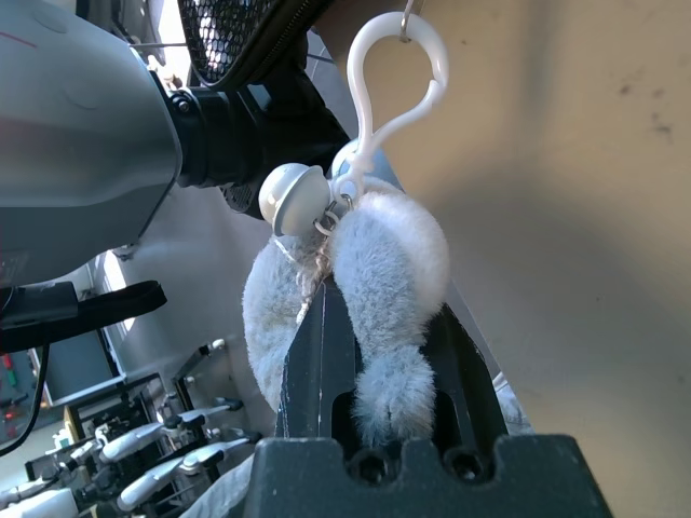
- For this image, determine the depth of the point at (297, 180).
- It's about 11.0 centimeters away.
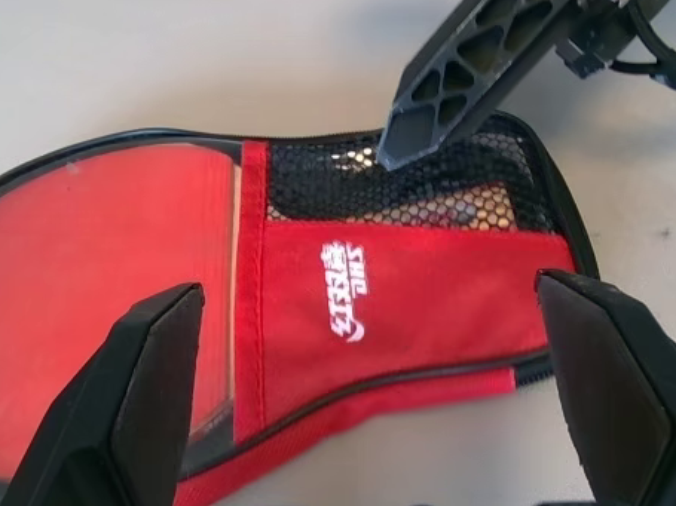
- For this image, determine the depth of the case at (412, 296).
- It's about 19.4 centimeters away.
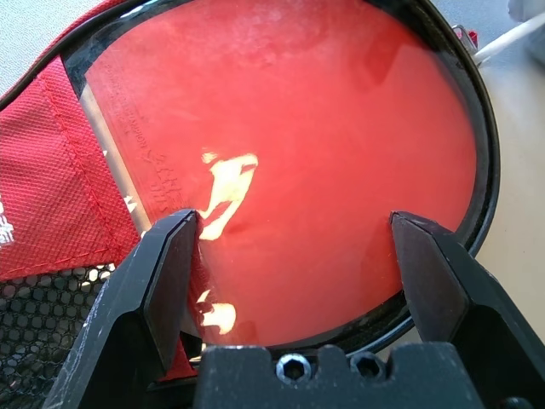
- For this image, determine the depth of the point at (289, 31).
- It's about 13.5 centimeters away.
